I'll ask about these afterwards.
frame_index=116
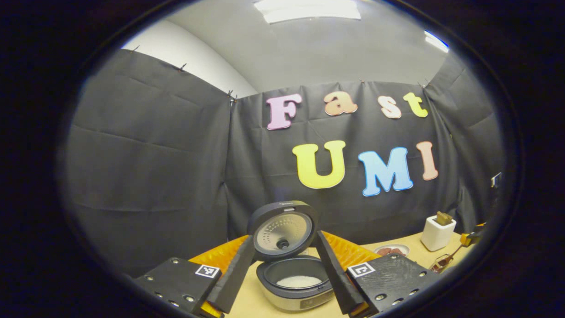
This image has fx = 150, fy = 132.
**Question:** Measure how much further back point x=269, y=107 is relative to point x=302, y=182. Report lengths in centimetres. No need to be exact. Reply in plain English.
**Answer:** Measured from the camera, point x=269, y=107 sits behind point x=302, y=182 by 27 centimetres.

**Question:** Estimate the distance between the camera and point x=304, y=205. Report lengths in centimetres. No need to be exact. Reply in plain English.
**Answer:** The distance from the camera to point x=304, y=205 is 40 centimetres.

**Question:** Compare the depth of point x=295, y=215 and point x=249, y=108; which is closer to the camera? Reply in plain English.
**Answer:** Of point x=295, y=215 and point x=249, y=108, nearest the camera position is point x=295, y=215.

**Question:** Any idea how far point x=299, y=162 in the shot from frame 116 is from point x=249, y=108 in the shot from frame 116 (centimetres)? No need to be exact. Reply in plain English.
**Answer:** The vector from point x=299, y=162 in the shot from frame 116 to point x=249, y=108 in the shot from frame 116 has a length of 74 centimetres.

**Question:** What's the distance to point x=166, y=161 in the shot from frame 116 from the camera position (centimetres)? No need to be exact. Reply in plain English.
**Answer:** The image puts point x=166, y=161 in the shot from frame 116 at a depth of 64 centimetres.

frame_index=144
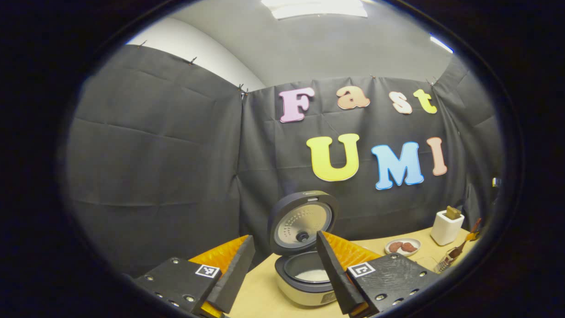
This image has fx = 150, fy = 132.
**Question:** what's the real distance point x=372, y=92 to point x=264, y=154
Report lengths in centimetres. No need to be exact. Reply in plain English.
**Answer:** Point x=264, y=154 lies at a distance from point x=372, y=92 of about 104 centimetres.

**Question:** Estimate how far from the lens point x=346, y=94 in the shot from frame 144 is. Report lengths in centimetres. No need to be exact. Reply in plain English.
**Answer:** Point x=346, y=94 in the shot from frame 144 appears at a camera distance of 97 centimetres.

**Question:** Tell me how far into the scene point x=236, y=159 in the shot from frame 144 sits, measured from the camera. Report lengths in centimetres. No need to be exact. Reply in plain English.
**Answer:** The camera is separated from point x=236, y=159 in the shot from frame 144 by 112 centimetres.

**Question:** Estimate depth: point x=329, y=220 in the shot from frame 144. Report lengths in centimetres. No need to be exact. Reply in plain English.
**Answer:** The image puts point x=329, y=220 in the shot from frame 144 at a depth of 44 centimetres.

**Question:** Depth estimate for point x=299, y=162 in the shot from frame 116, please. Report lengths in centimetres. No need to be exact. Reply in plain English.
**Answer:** Looking through the camera, point x=299, y=162 in the shot from frame 116 is about 94 centimetres away.

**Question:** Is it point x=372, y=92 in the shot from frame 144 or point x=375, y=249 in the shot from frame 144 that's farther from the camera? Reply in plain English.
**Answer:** Between point x=372, y=92 in the shot from frame 144 and point x=375, y=249 in the shot from frame 144, the object deeper in the scene is point x=372, y=92 in the shot from frame 144.

